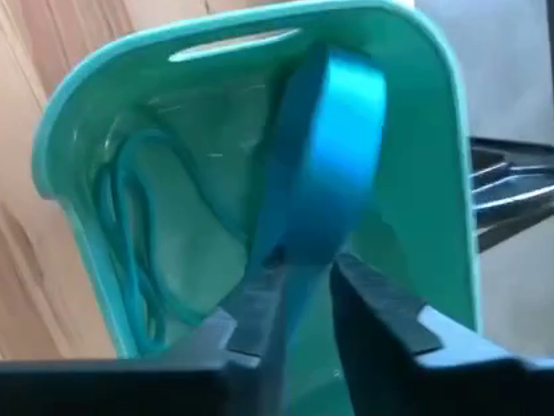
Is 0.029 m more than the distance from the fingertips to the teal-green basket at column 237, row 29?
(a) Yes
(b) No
b
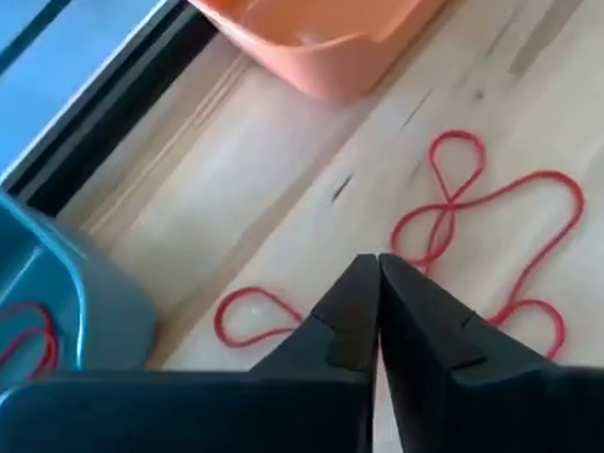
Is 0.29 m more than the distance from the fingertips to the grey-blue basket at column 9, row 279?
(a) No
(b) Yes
b
